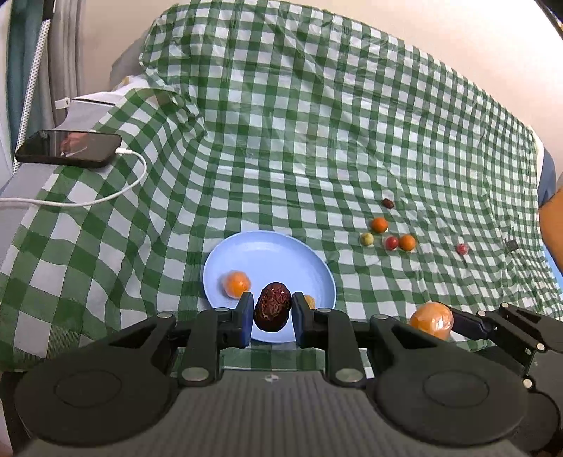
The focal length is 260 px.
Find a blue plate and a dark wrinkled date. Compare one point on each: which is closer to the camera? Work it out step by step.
Blue plate: pixel (268, 257), depth ≈ 42.9 cm
Dark wrinkled date: pixel (272, 307), depth ≈ 13.7 cm
Compare the depths: 13.7 < 42.9
Closer: dark wrinkled date
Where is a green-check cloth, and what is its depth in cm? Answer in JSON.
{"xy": [278, 116], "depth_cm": 62.5}
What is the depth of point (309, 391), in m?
0.054
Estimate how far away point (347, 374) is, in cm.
5.9
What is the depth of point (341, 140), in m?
0.670
